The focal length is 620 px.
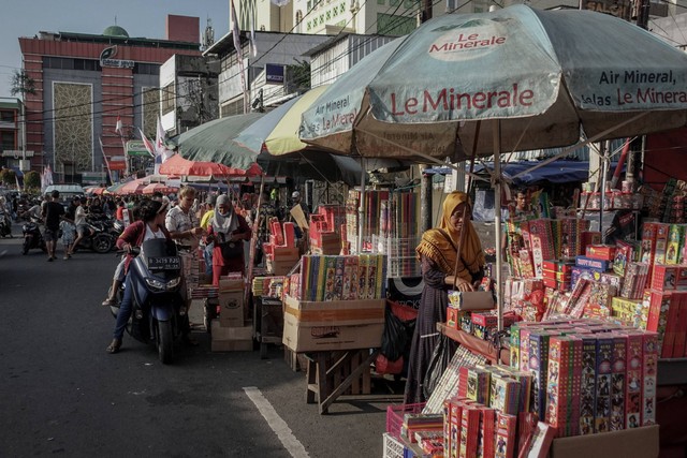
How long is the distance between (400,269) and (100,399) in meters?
3.07

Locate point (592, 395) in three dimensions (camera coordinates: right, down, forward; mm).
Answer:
(1167, 781, 2934)

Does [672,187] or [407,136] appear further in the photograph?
[672,187]

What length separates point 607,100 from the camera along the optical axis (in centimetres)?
321

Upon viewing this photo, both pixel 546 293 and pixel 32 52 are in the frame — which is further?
pixel 32 52

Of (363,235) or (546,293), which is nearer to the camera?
(546,293)

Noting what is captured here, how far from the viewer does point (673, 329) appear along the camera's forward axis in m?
3.48

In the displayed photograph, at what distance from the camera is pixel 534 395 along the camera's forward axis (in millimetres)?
2998

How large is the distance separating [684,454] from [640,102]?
212 cm

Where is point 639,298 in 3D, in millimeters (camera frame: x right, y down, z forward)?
(1737, 410, 3670)

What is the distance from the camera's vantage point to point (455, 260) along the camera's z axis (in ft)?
16.3

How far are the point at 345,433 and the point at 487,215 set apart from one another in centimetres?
1297

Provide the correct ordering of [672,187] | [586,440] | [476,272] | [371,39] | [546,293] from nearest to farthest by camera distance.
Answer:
1. [586,440]
2. [546,293]
3. [476,272]
4. [672,187]
5. [371,39]

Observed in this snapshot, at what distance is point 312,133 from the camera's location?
169 inches

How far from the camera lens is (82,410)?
5383mm

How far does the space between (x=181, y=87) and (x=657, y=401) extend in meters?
56.2

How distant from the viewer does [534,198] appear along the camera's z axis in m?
7.42

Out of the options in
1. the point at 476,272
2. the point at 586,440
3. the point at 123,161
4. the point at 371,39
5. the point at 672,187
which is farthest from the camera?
the point at 123,161

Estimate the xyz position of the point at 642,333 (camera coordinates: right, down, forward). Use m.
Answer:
(1.47, 0.51, 3.08)

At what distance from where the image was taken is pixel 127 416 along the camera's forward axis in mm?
5266

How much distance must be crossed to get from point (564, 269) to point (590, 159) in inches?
425

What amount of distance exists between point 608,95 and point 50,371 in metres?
5.90

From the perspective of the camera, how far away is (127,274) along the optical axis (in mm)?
7207
